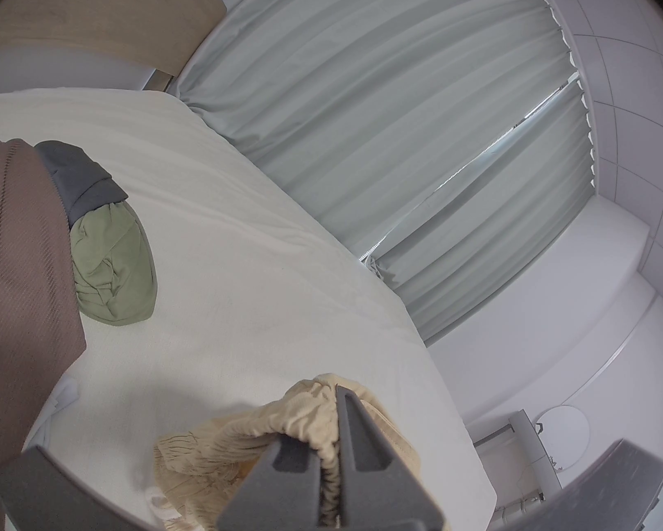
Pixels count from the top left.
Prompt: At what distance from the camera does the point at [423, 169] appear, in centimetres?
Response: The camera is 111.0 cm from the point at [423, 169].

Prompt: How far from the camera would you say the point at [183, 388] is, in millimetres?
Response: The point at [183, 388] sits about 159 mm away.

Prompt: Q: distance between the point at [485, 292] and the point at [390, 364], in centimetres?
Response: It's about 172.6 cm.

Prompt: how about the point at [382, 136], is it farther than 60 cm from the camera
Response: Yes.

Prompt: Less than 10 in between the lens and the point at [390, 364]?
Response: No.

